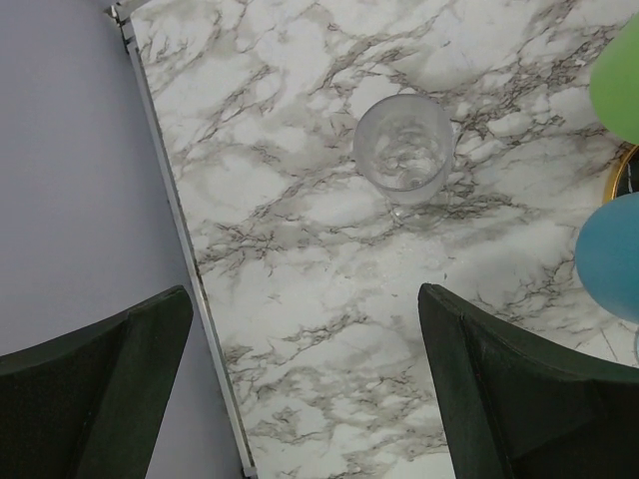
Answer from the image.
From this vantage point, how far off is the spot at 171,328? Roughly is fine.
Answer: 5 inches.
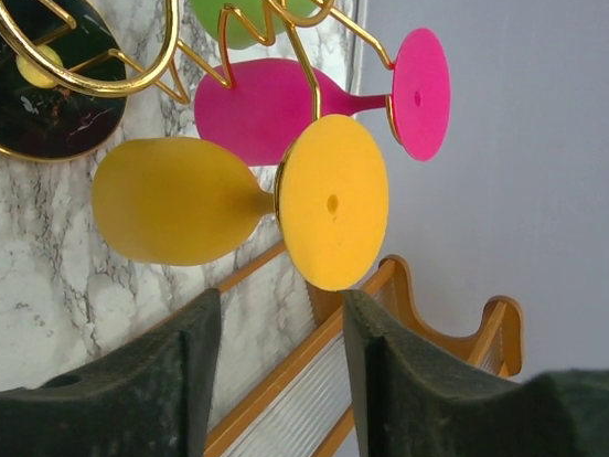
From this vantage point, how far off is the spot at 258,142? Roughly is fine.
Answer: 12 inches.
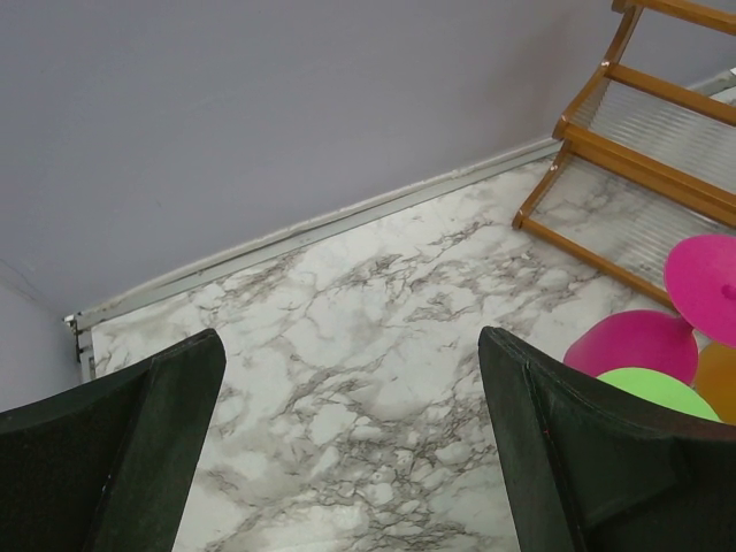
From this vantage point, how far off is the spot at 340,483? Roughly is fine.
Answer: 20 inches.
